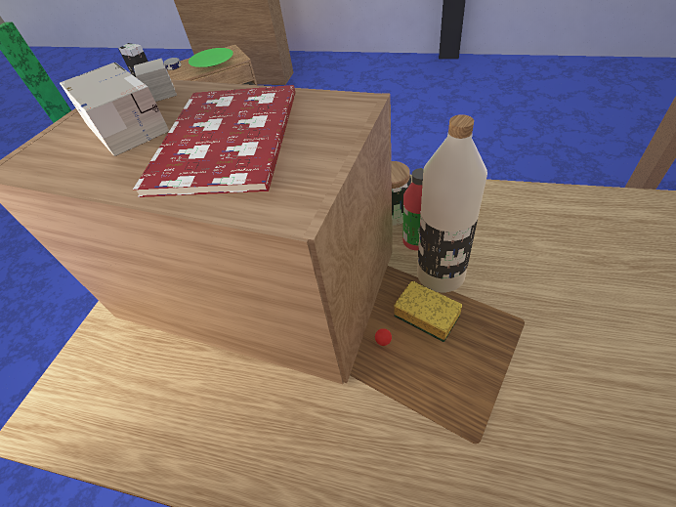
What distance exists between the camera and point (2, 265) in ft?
6.523

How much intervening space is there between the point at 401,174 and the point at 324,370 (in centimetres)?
39.3

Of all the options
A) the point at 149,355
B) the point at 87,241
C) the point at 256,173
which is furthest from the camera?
the point at 149,355

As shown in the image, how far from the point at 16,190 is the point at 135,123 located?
0.166m

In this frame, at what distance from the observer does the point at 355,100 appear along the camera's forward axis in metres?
0.532

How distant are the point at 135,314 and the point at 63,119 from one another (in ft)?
1.069

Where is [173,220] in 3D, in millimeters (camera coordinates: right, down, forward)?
(-173, -35, 416)

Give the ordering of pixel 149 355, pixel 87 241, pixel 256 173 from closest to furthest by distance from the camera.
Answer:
pixel 256 173, pixel 87 241, pixel 149 355

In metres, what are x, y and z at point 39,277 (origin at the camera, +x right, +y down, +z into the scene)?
(-1.427, 0.118, 1.898)

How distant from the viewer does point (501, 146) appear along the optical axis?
2.175 meters

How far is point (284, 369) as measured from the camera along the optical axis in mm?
634

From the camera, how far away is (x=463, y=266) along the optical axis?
0.653 m

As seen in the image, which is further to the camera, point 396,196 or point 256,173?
point 396,196

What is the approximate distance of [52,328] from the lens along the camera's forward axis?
5.527 ft

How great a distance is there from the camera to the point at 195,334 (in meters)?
0.664

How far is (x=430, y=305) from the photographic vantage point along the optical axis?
2.100 feet

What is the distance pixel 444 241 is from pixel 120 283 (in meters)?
0.503

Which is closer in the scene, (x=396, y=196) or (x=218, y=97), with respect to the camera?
(x=218, y=97)

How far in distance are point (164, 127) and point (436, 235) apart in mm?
413

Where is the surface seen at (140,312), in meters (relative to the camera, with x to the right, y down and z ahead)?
(-0.337, 0.101, 0.674)

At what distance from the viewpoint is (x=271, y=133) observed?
18.78 inches

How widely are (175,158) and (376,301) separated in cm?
40.3
